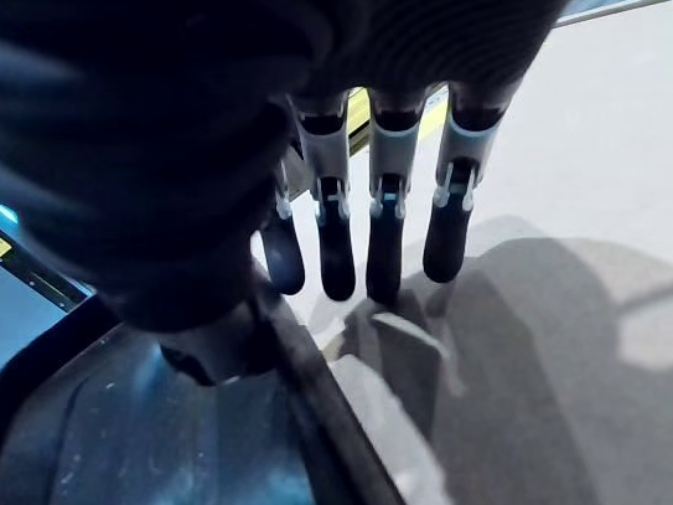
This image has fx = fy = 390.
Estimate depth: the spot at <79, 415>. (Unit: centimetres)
around 12.4 centimetres
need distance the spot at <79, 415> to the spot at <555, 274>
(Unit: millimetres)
around 159 millimetres
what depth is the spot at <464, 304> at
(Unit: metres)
around 0.134 metres
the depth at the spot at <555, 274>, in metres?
around 0.123 metres
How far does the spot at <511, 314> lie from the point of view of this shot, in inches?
around 4.7 inches
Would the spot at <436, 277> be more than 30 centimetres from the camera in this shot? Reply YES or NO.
NO
